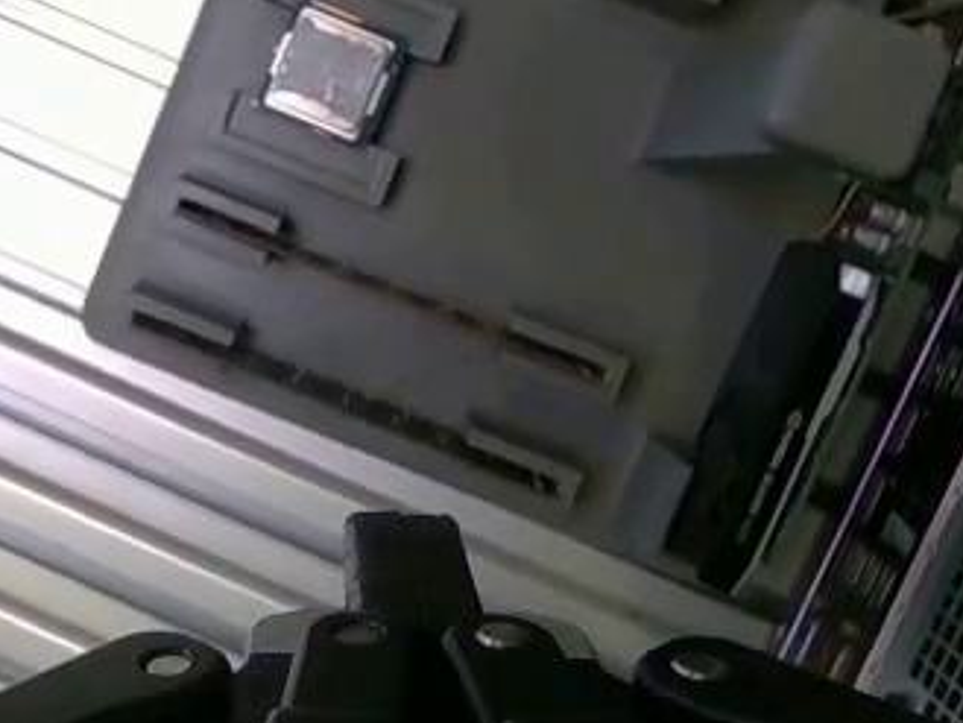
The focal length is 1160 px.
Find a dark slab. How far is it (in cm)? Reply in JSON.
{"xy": [782, 390], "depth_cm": 28.8}
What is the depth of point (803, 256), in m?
0.312
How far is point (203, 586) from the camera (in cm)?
36.8
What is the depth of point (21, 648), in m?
0.370
